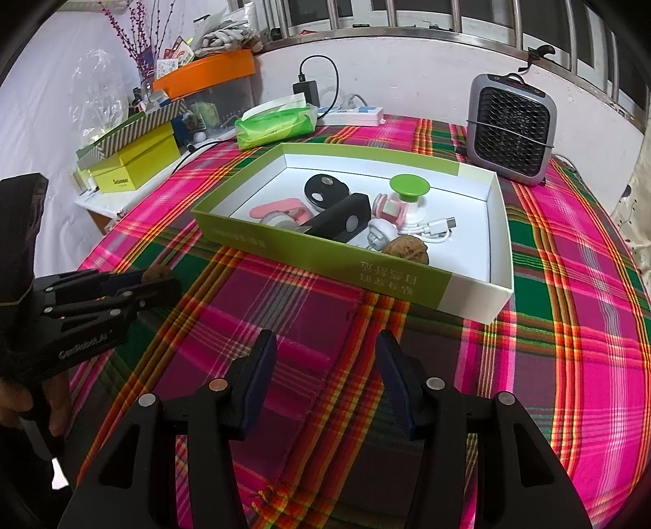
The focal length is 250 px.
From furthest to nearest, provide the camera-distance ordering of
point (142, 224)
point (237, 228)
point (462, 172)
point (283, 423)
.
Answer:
1. point (142, 224)
2. point (462, 172)
3. point (237, 228)
4. point (283, 423)

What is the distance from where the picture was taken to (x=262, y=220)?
17.8cm

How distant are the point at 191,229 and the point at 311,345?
0.618 feet

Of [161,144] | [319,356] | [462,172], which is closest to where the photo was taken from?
[319,356]

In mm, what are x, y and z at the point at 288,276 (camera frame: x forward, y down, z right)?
(175, 2, -25)

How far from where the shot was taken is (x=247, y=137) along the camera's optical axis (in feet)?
1.185

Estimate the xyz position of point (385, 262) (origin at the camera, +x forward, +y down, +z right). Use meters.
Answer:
(0.131, -0.006, 0.033)

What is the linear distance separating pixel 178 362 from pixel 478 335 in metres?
0.190

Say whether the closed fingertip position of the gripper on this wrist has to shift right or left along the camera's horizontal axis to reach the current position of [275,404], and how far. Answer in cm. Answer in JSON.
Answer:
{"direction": "left", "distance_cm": 2.6}

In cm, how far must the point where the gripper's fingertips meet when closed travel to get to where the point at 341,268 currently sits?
4.7

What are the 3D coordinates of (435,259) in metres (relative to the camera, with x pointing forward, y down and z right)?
(0.167, -0.010, 0.081)

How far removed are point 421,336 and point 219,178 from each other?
1.047 feet

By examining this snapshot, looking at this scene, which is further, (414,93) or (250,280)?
(414,93)

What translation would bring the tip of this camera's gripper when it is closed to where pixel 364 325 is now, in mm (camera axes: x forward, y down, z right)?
(14, -6, 23)

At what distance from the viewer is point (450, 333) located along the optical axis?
13.1 centimetres

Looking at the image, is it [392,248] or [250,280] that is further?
[250,280]

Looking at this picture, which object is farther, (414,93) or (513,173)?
(414,93)

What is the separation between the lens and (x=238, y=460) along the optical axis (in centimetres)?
9.6

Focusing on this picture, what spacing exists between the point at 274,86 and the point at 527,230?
26.64 inches

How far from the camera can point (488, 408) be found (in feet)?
0.206

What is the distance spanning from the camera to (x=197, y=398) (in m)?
0.066

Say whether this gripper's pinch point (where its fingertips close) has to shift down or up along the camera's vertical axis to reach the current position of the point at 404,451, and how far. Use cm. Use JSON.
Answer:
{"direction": "down", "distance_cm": 4.9}

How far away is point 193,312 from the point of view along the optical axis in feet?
0.536

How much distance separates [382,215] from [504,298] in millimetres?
101

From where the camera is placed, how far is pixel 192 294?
17.5cm

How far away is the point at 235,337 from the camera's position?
14.7cm

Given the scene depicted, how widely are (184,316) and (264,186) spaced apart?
0.171m
